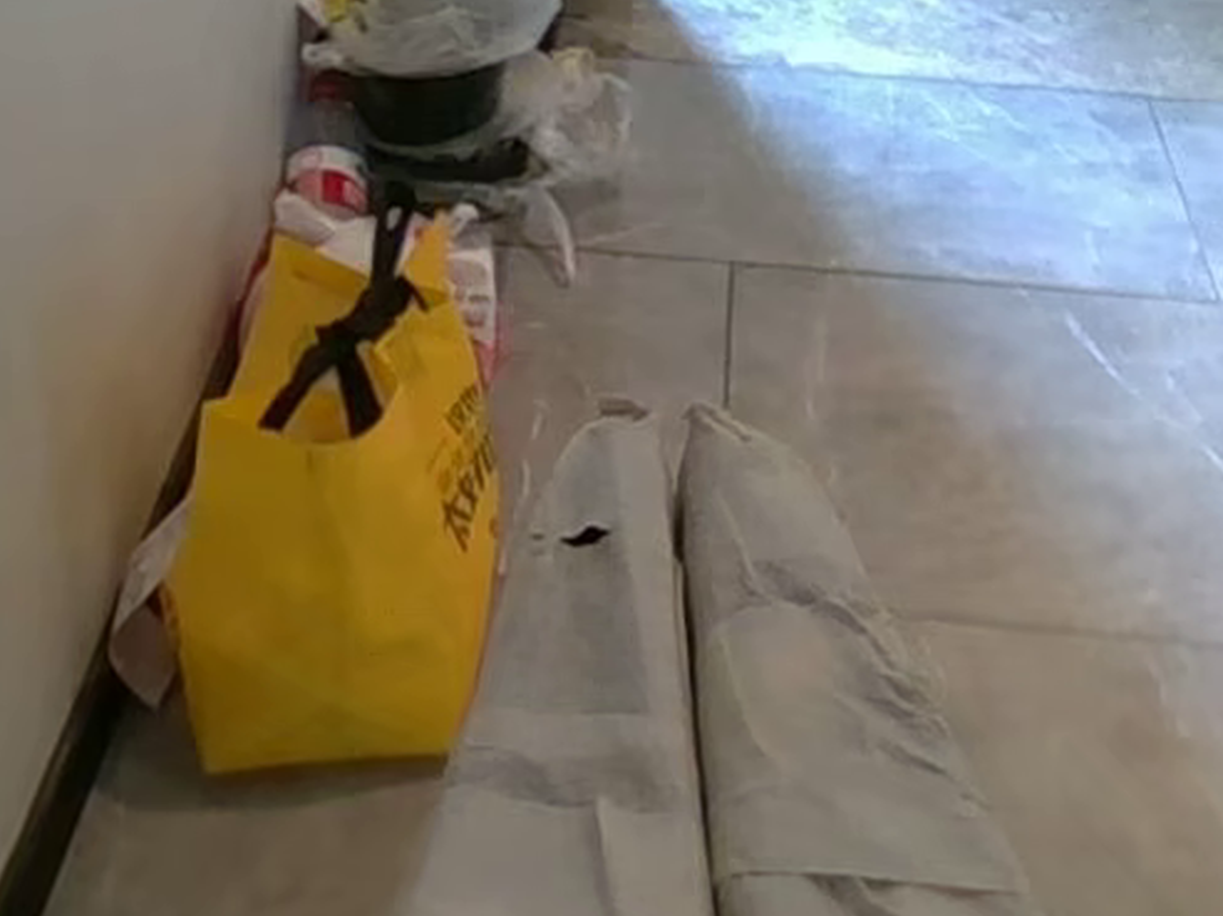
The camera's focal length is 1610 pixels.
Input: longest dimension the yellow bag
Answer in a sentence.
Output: I make the yellow bag about 299 mm.
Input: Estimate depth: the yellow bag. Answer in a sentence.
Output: The camera is 823 mm from the yellow bag.
